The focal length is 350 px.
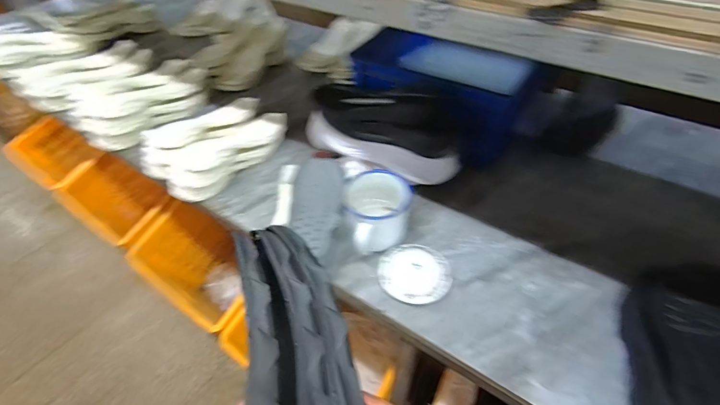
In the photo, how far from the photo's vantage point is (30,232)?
6.424ft

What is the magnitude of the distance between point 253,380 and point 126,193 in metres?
1.705

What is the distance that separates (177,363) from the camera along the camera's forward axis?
1361 millimetres

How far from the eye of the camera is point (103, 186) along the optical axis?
61.29 inches

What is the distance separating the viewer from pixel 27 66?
101.7cm

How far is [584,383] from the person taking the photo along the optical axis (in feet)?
1.456

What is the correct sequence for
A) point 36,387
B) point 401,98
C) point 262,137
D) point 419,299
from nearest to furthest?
point 419,299
point 401,98
point 262,137
point 36,387

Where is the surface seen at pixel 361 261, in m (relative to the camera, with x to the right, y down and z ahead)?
(0.002, 0.095, 0.571)

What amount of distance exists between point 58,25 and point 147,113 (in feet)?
2.526

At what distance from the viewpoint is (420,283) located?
1.730 feet

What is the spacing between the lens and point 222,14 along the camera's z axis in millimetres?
1203

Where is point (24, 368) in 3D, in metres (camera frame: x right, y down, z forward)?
(-1.356, 0.672, 1.422)

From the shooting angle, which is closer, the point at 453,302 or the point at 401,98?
the point at 453,302

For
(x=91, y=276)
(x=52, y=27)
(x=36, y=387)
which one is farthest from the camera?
(x=91, y=276)

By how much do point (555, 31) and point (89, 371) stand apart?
1832mm

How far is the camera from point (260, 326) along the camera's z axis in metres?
0.266

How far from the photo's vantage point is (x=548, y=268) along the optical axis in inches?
22.30

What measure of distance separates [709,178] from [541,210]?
34.0cm

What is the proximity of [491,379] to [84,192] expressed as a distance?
5.771 ft

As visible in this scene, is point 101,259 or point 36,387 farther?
point 101,259

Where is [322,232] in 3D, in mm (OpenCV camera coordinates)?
(-60, 48, 565)

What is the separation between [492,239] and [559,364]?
0.697 feet
